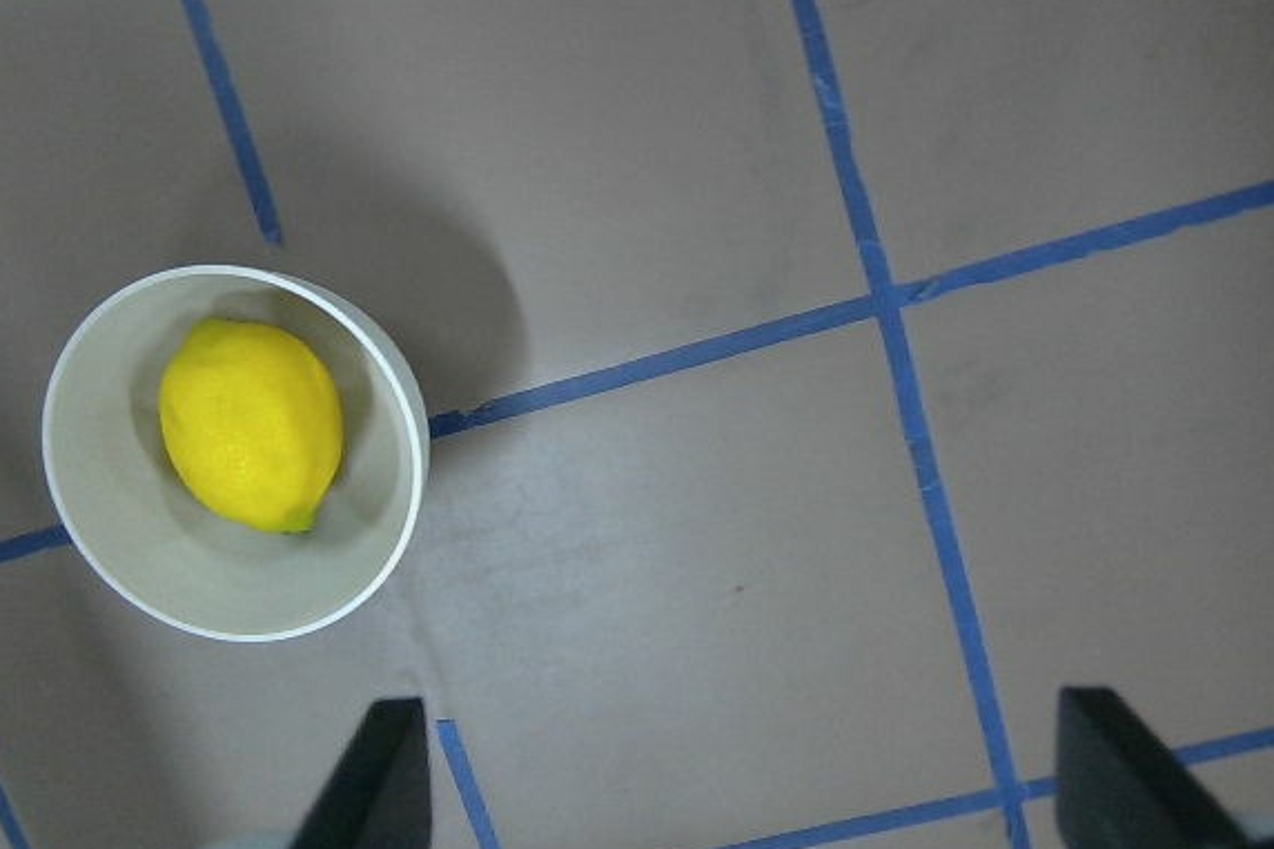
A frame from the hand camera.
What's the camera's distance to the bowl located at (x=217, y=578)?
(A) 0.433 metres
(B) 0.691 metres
(A) 0.433 metres
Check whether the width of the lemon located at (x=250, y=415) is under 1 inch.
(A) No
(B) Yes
(A) No
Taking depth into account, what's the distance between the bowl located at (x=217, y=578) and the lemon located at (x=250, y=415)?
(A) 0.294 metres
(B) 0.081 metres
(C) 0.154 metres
(B) 0.081 metres
